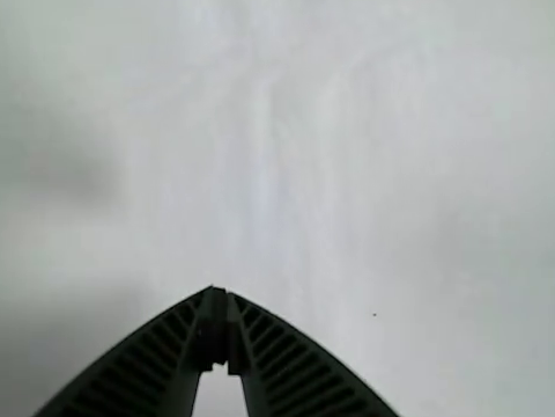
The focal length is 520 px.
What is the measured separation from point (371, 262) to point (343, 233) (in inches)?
0.59

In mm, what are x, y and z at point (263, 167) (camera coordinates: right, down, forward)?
(-4, -11, 141)

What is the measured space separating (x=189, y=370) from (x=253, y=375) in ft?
0.05

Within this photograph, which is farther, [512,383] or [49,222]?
[512,383]

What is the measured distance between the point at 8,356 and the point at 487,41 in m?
0.16

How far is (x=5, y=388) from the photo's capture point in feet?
0.55

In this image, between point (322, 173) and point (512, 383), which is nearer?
point (322, 173)

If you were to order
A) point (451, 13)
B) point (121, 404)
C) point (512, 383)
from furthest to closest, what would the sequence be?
1. point (512, 383)
2. point (451, 13)
3. point (121, 404)

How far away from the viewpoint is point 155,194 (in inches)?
5.50

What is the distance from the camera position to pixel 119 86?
0.12m

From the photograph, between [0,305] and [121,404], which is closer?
[121,404]

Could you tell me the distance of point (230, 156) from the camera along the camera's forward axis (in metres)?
0.14

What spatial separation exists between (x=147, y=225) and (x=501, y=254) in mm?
109

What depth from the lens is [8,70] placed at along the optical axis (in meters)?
0.12

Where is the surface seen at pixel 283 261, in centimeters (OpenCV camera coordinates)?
(0.2, 1.6, 15.8)

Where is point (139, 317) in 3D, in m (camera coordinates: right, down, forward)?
(-0.043, 0.034, 0.160)

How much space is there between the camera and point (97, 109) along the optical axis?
0.412 ft

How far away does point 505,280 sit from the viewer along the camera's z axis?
176 millimetres

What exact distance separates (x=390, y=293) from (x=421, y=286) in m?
0.01

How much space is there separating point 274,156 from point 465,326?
95mm

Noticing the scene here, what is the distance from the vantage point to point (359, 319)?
0.17 m

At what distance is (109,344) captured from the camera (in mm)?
164

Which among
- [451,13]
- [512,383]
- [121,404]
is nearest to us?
[121,404]
